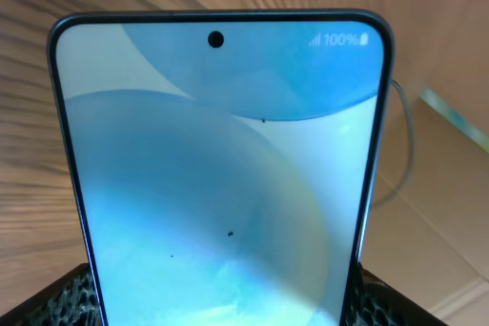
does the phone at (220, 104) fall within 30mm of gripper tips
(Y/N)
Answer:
N
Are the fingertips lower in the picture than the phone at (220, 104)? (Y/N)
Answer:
Y
